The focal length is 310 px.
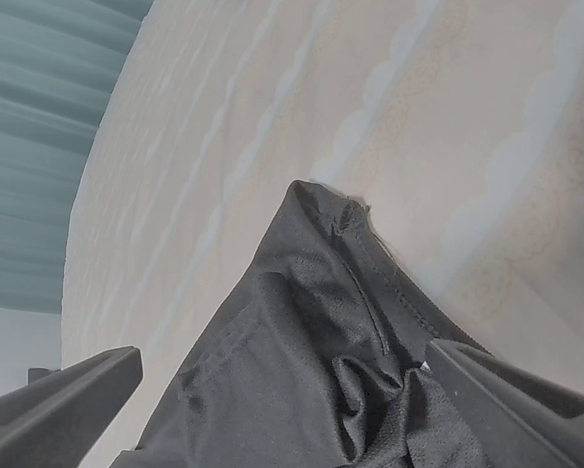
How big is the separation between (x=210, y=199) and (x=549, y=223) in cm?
22.7

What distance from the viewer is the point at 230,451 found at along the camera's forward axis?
18.0 cm

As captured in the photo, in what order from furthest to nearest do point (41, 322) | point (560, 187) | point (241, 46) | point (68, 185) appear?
point (41, 322) → point (68, 185) → point (241, 46) → point (560, 187)

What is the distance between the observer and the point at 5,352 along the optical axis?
164.0cm

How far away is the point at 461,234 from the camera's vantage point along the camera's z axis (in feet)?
0.37

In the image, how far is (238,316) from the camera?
0.632 feet

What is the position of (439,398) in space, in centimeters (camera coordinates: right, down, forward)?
(5.4, 6.1, 10.4)

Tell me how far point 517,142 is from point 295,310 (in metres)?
0.12

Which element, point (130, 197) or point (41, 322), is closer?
point (130, 197)

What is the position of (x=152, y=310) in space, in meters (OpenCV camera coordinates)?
(-0.148, 0.084, 0.314)

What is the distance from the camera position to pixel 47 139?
1.27 metres

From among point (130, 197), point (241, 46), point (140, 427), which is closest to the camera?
point (241, 46)

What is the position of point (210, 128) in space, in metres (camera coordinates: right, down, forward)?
(-0.075, -0.097, 0.274)

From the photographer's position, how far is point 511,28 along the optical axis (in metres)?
0.10

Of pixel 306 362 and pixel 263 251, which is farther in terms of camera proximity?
pixel 263 251

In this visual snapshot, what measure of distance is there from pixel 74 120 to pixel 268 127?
1.58 metres

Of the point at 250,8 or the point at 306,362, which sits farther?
the point at 250,8

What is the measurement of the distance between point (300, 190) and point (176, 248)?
0.17 metres

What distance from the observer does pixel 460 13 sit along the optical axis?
0.11 m

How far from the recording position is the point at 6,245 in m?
1.53

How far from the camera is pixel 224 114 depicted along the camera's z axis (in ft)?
0.85

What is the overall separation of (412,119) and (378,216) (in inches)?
1.84

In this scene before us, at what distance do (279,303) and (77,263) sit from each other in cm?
93.7
